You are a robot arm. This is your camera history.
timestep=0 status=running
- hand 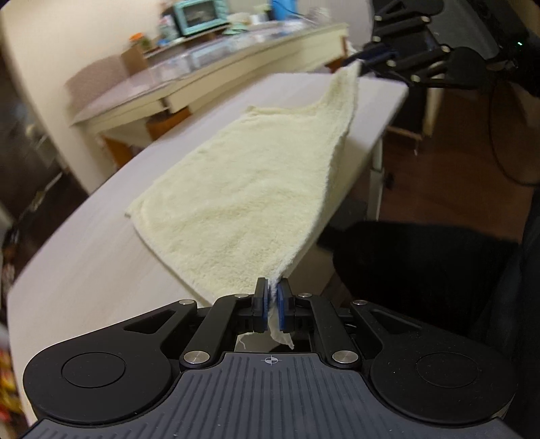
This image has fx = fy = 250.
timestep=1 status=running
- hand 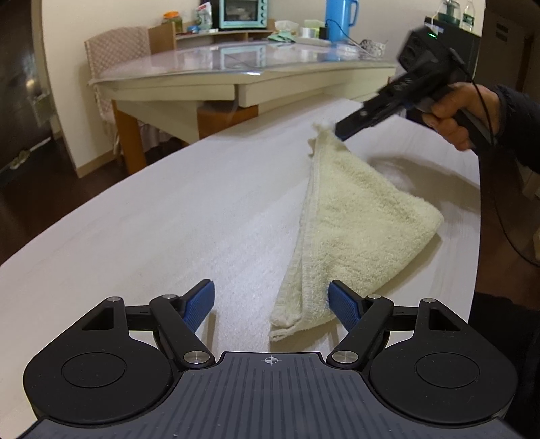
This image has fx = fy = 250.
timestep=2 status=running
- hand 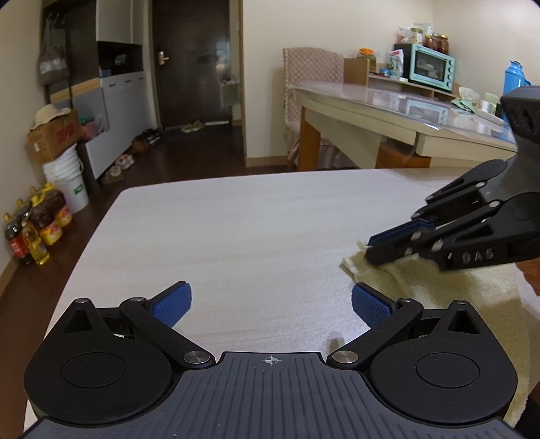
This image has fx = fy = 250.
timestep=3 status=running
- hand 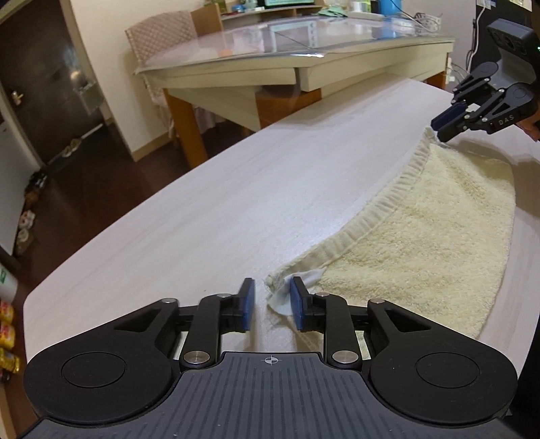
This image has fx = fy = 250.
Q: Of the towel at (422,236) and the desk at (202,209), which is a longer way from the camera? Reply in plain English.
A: That's the desk.
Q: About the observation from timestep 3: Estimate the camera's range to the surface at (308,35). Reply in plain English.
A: Around 0.425 metres.
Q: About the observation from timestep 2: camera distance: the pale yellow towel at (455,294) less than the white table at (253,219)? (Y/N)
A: Y
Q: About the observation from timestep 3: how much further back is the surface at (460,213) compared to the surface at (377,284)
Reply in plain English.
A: Roughly 0.034 metres.
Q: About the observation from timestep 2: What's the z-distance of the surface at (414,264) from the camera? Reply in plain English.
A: About 0.212 metres.
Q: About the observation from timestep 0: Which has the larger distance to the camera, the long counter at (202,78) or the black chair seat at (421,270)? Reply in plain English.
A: I think the long counter.
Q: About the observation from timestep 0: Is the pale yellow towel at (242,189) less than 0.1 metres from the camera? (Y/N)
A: N
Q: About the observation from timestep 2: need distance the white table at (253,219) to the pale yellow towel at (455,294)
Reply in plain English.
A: Around 0.220 metres.
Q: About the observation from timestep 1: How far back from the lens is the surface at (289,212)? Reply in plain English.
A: It's about 0.242 metres away.
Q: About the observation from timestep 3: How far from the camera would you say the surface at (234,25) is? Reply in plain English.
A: Estimated at 1.311 metres.
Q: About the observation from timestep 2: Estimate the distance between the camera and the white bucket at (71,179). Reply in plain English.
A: 1.319 metres, roughly.
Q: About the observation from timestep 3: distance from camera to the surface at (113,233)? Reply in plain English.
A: It's about 0.248 metres away.
